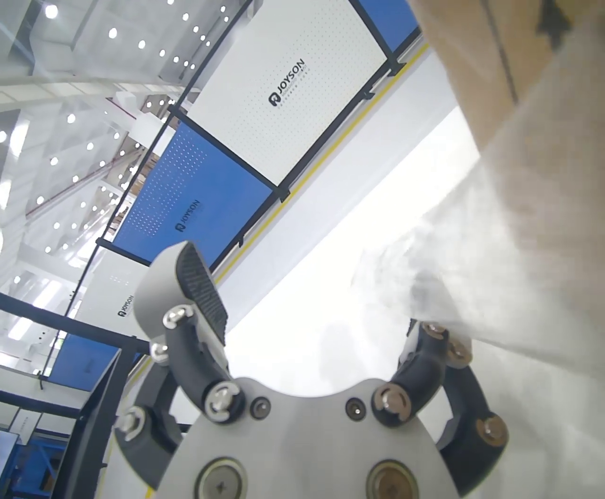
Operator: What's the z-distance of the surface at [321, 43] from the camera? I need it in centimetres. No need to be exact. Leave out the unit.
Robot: 168
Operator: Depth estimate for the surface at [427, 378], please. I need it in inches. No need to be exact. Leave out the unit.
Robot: 3
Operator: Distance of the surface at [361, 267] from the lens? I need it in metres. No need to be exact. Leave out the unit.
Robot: 0.23
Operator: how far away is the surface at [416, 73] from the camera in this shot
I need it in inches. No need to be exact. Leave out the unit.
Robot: 64
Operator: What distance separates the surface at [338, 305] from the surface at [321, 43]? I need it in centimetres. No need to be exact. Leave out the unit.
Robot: 221
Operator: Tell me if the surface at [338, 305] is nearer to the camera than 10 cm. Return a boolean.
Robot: false
